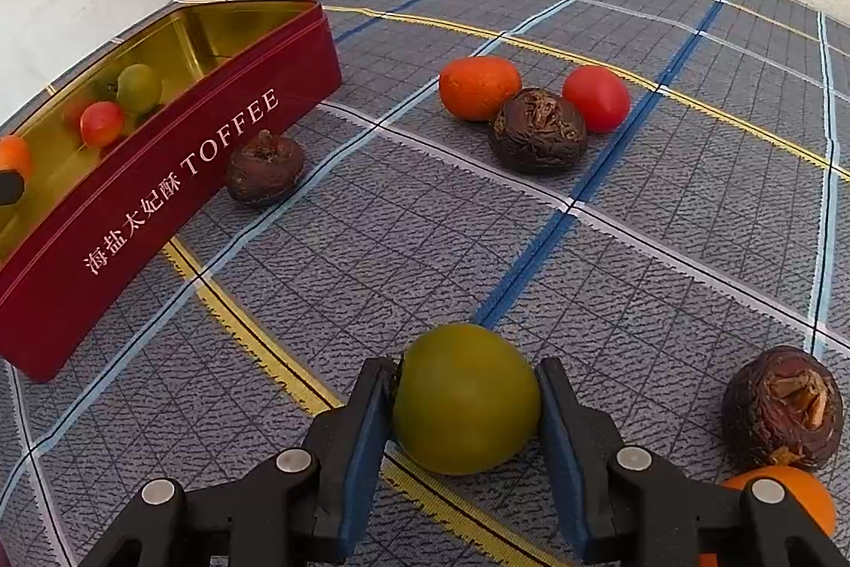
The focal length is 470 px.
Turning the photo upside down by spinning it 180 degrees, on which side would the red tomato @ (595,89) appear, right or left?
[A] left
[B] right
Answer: A
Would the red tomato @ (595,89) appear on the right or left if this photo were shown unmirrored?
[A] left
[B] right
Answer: B
